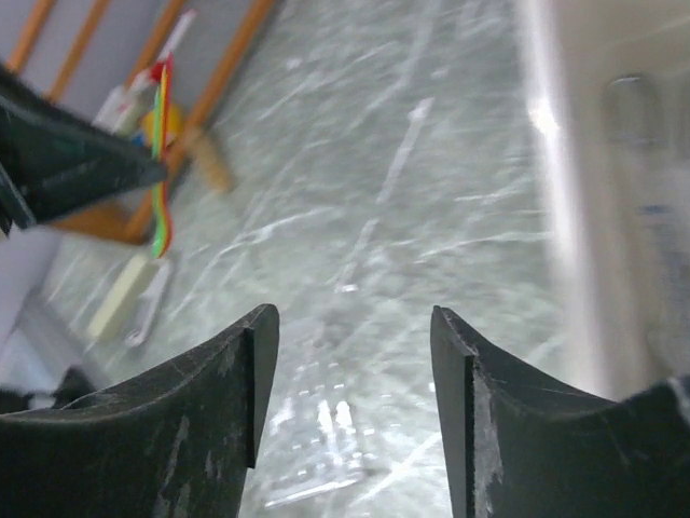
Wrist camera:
(1) Can you tell me whether point x=256, y=282 or point x=537, y=271 is closer to the camera?
Solution: Closer: point x=537, y=271
(2) how far apart point x=72, y=131 and point x=256, y=282
Solution: I get 23.5 cm.
(3) How much farther than point x=470, y=180 is point x=300, y=372 from the camera?
Solution: Roughly 6.1 cm.
(4) What is the distance between the camera and point x=72, y=131?
Solution: I'd estimate 26.9 cm.
(5) Find the real distance, not the image one, between point x=523, y=216 and point x=470, y=180.
Solution: Around 5.2 cm.
(6) How far into the scene is point x=541, y=36, counting from the camera?
Solution: It's about 19.7 cm away.
(7) the depth at point x=523, y=216?
Solution: I'd estimate 33.2 cm.
(8) Distance between point x=537, y=271 and point x=541, y=36 please
Solution: They're about 16.9 cm apart.
